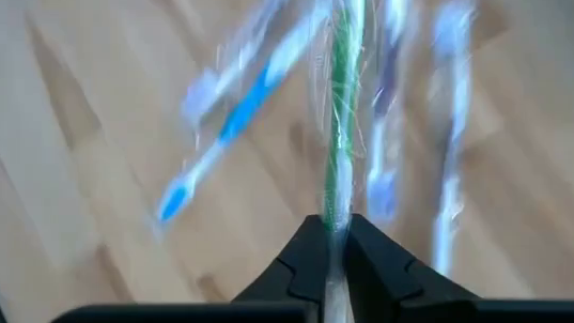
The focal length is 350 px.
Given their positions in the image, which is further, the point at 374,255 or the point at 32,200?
the point at 32,200

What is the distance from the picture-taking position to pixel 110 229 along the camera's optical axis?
0.793 ft

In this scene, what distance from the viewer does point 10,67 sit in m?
0.271

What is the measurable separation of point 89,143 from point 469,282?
26.6 centimetres

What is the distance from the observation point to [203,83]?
0.238 metres

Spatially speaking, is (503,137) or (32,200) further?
(32,200)

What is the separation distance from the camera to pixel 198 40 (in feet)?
0.799

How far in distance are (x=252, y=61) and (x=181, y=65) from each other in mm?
52

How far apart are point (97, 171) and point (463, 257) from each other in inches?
9.67

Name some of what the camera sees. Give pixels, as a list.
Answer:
- green-handled toothbrush (340,104)

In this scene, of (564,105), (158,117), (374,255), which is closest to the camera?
(374,255)

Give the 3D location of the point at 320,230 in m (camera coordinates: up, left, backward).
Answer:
(-0.018, -0.009, -0.091)

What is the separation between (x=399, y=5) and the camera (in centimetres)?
21.3

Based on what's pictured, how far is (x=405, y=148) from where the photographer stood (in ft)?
0.680

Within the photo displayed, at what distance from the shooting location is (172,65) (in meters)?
0.245

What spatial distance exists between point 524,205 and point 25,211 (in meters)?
0.332

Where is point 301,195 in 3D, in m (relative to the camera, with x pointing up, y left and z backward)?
(-0.021, -0.010, -0.218)

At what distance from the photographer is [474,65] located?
0.205m
